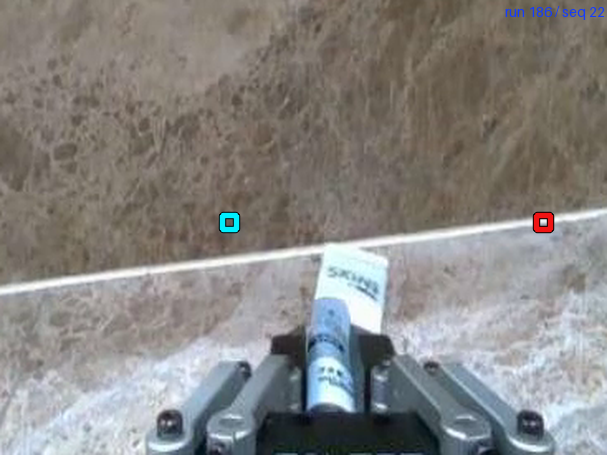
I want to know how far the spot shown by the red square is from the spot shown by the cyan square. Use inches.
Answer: around 6.8 inches
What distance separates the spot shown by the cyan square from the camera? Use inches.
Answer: around 10.8 inches
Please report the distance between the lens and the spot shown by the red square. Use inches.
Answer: around 11.8 inches
